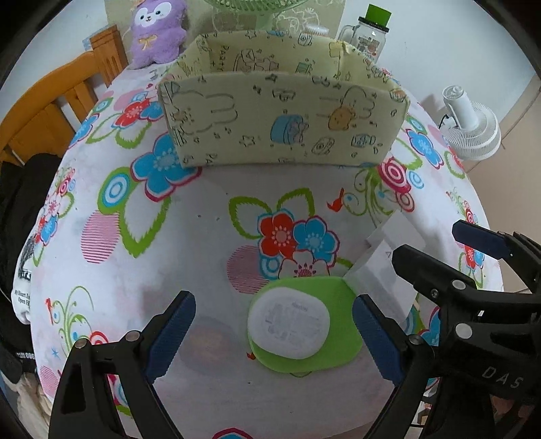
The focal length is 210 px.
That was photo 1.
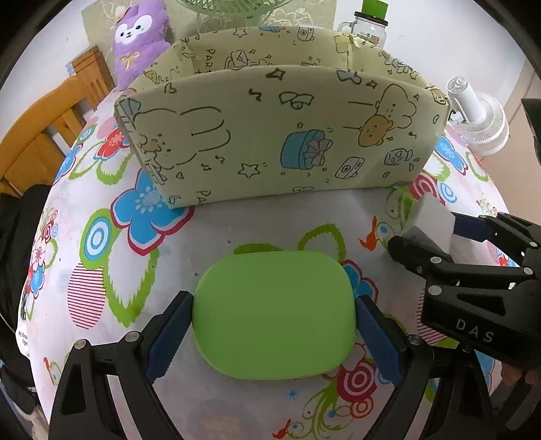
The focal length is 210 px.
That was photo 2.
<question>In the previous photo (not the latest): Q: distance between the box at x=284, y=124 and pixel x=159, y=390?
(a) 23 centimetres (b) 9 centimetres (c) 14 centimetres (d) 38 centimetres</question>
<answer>(a)</answer>
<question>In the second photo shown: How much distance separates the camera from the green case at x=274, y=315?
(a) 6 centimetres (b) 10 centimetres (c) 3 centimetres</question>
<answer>(b)</answer>
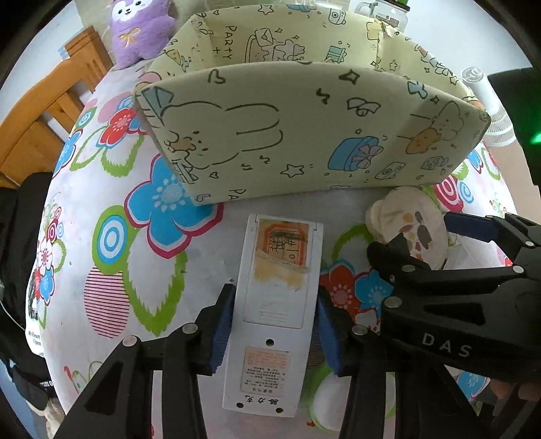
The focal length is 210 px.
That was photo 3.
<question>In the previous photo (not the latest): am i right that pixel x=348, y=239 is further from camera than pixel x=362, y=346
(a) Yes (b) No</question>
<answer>(a)</answer>
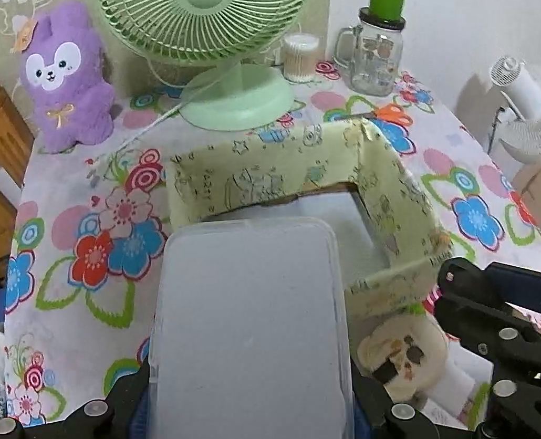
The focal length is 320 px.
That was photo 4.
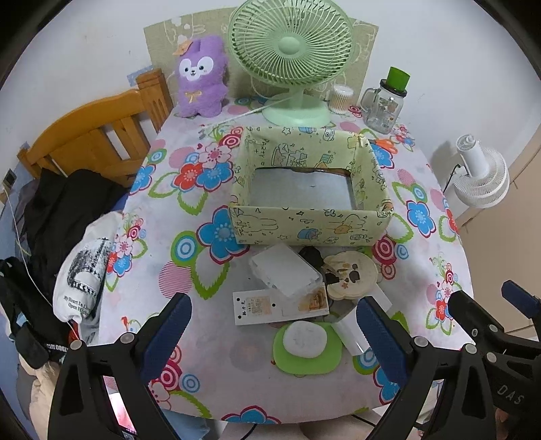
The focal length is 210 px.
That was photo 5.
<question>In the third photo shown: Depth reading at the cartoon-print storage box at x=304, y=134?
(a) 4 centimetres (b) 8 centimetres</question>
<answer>(b)</answer>
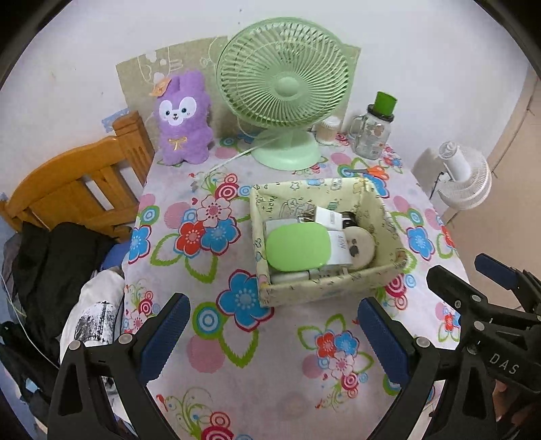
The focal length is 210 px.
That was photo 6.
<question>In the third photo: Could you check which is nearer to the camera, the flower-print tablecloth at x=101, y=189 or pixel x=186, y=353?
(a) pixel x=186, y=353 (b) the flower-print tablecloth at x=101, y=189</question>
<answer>(a)</answer>
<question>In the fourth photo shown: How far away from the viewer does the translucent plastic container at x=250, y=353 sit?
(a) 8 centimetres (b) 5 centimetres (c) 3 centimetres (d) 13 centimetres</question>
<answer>(a)</answer>
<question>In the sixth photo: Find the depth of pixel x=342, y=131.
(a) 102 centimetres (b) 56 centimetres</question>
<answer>(b)</answer>
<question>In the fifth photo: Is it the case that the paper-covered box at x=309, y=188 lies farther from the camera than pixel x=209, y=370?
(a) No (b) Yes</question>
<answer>(b)</answer>
